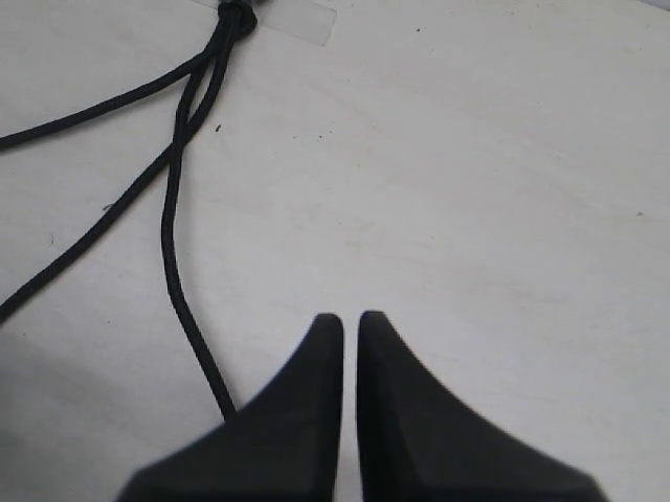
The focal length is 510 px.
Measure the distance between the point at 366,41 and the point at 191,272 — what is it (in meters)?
0.189

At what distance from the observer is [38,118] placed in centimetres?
30.8

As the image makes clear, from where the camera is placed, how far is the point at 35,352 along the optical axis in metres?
0.265

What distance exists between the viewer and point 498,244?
30.3cm

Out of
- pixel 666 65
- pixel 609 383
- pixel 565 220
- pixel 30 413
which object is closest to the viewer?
pixel 30 413

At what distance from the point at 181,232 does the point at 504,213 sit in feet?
0.620

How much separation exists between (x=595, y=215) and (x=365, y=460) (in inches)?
10.53

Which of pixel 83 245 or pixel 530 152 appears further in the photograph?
pixel 530 152

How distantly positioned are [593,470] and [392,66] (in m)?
0.259

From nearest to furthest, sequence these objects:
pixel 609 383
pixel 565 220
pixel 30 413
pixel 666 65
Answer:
pixel 30 413
pixel 609 383
pixel 565 220
pixel 666 65

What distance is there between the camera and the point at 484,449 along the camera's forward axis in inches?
2.49

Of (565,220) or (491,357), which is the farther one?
(565,220)

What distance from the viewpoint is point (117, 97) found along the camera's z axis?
311 millimetres

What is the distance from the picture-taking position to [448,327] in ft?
0.934

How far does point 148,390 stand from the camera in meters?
0.263

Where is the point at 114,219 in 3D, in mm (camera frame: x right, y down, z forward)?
(-122, -6, 290)

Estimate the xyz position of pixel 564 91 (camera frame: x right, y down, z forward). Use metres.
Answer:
(0.152, -0.091, 0.342)

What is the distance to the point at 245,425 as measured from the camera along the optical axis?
7.0 centimetres

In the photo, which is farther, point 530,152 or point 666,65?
point 666,65

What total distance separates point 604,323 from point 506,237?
0.232 ft

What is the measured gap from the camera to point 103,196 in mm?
295

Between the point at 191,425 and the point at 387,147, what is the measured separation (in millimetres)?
191

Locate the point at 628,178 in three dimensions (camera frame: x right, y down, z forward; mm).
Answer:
(183, -32, 324)
